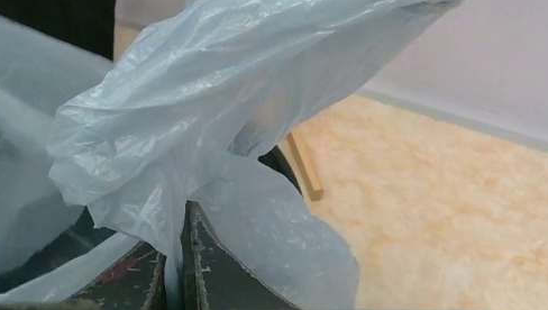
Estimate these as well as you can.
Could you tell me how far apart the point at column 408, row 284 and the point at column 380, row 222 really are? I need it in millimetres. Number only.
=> 77
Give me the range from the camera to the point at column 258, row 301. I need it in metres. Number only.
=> 0.078
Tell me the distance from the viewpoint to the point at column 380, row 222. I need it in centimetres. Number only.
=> 59.2
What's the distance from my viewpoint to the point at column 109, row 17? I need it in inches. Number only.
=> 24.3
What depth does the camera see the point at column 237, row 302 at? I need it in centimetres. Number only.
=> 7.8
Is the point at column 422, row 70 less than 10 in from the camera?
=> no
